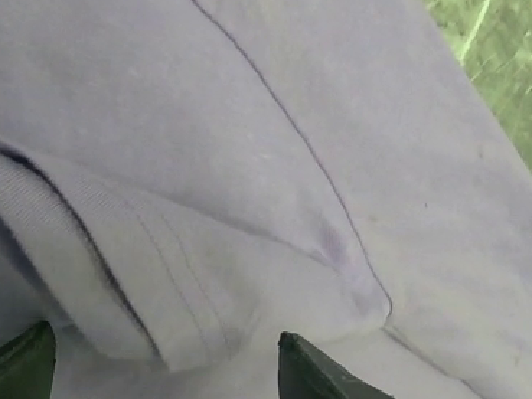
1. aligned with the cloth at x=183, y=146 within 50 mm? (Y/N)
Y
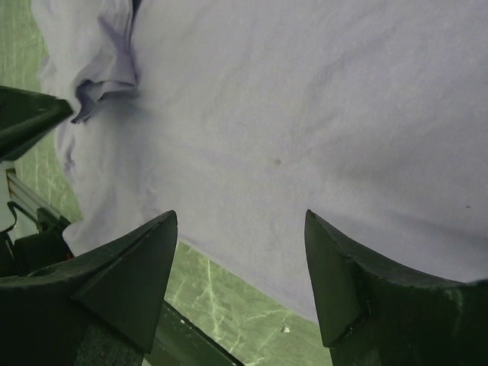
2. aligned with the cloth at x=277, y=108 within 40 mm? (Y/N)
Y
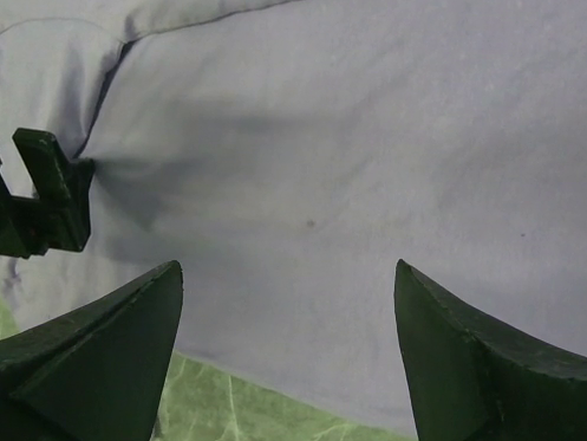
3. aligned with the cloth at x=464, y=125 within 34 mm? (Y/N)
N
